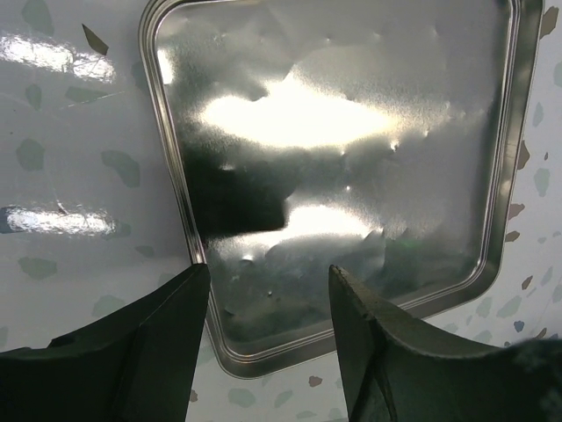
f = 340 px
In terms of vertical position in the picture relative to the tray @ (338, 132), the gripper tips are further down.
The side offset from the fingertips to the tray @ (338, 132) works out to 3.3cm right.
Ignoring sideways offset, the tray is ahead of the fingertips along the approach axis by 5.6cm.
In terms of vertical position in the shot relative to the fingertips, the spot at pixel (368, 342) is further down.
